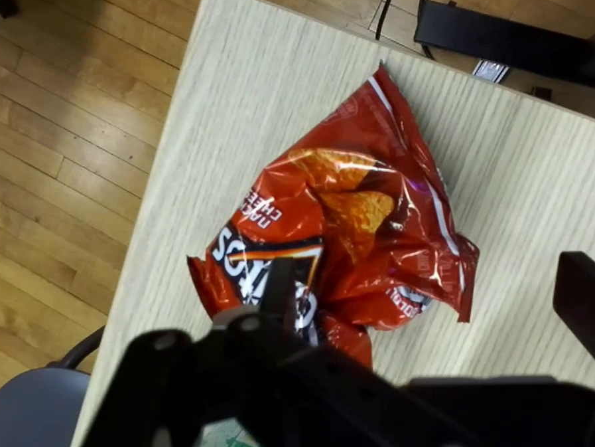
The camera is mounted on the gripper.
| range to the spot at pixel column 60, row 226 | 130.0 centimeters |
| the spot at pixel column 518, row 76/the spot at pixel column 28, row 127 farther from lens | the spot at pixel column 28, row 127 |
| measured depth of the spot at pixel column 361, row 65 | 23.8 centimeters |
